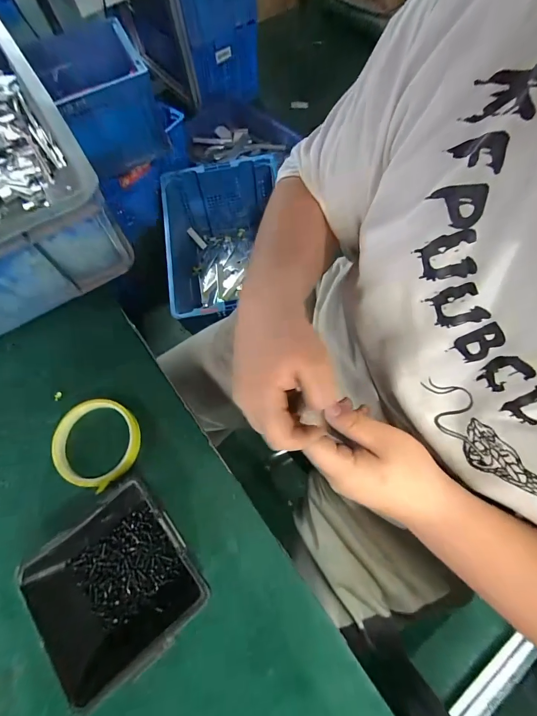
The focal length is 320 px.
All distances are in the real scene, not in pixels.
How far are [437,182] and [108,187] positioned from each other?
1241mm

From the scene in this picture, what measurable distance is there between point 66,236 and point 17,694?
430 millimetres

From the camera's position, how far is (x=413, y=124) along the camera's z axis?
0.688 feet

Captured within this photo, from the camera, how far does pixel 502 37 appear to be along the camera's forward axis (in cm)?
16.9

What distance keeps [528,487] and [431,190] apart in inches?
8.25

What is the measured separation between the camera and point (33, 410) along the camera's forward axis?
0.372 m

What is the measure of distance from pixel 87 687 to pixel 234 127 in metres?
2.083

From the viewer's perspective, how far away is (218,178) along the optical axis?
1.174 meters

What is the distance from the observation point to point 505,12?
16.6 centimetres

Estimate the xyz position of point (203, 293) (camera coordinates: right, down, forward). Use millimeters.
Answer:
(-250, -250, 1248)

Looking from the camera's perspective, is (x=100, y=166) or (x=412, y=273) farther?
(x=100, y=166)

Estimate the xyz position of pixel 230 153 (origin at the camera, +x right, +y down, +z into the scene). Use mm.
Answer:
(-185, -996, 1573)

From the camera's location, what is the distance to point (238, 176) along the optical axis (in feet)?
3.863

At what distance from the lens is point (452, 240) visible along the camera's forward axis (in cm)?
21.2

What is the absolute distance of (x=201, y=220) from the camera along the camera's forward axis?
1.353 metres

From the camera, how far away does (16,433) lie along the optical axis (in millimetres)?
366

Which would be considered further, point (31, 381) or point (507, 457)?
point (31, 381)

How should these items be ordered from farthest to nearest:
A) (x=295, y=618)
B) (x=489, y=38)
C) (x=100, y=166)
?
(x=100, y=166) → (x=295, y=618) → (x=489, y=38)

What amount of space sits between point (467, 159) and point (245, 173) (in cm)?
113.0

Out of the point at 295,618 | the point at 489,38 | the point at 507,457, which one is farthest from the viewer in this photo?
the point at 295,618

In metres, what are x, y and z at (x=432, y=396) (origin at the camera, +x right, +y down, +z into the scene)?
(0.137, 0.033, 0.270)

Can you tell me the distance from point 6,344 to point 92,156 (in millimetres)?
1070
